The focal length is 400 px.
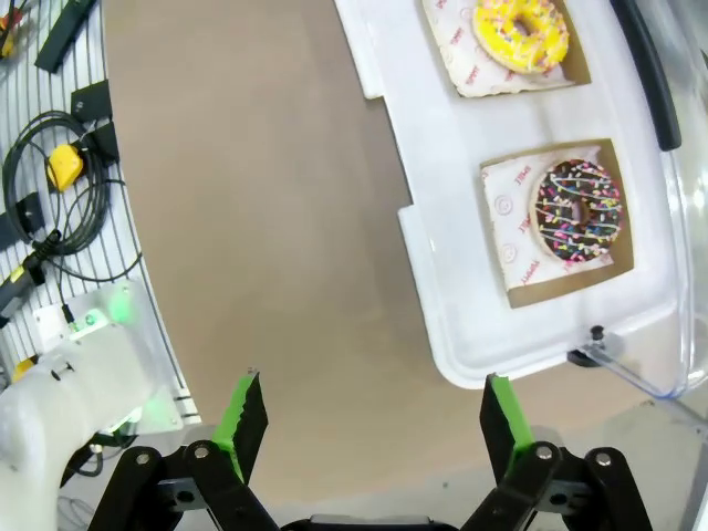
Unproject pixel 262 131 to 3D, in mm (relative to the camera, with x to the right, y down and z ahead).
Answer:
(-85, -133, 348)

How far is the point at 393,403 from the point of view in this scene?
0.39m

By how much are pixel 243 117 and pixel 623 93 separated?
0.39 meters

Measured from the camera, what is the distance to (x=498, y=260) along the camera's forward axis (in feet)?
1.16

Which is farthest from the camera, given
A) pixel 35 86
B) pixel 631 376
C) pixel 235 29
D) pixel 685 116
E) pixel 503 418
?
pixel 35 86

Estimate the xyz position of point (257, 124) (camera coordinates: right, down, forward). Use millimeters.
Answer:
(-90, -139, 347)

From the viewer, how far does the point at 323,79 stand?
0.34 m

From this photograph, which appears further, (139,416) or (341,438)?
(139,416)

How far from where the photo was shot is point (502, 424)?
4.66 inches

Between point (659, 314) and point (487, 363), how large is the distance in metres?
0.21

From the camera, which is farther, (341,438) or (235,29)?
(341,438)

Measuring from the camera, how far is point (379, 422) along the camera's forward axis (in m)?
0.39

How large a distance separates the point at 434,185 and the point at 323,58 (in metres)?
0.16

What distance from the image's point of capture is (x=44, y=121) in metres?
0.46

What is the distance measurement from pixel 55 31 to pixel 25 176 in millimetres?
254

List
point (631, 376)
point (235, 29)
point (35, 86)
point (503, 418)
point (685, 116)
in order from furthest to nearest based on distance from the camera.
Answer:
point (35, 86), point (631, 376), point (235, 29), point (685, 116), point (503, 418)

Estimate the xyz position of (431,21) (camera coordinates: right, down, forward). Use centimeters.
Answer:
(7.1, -23.5, 31.6)

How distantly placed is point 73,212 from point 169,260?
0.946ft

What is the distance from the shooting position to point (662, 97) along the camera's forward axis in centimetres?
14.7

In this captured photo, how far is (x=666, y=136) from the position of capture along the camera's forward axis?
154mm

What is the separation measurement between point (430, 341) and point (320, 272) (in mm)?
118

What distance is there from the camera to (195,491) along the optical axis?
9.8 centimetres

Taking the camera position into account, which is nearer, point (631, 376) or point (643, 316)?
point (643, 316)
